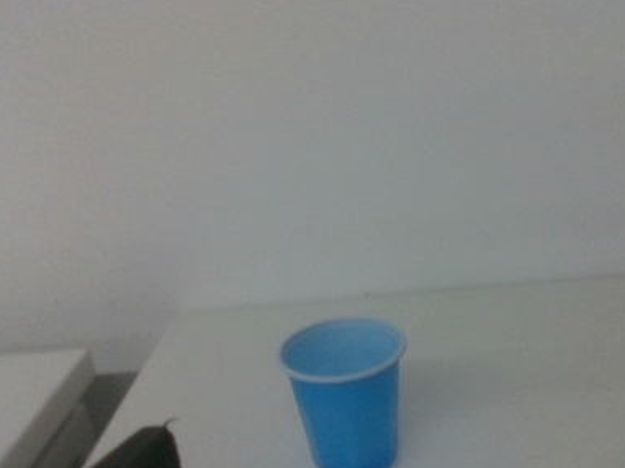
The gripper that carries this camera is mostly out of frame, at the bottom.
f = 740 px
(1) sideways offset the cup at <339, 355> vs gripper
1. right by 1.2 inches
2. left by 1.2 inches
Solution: 2. left by 1.2 inches
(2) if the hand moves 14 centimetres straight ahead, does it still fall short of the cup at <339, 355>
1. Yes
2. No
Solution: 1. Yes
